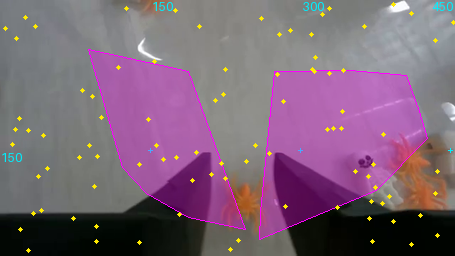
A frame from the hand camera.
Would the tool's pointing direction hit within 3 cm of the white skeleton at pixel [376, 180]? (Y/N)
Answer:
N
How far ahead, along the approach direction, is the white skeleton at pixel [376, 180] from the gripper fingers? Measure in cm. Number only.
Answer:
1.3
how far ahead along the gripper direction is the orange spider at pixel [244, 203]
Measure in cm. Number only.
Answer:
1.3
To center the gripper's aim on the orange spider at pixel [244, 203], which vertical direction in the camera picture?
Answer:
down
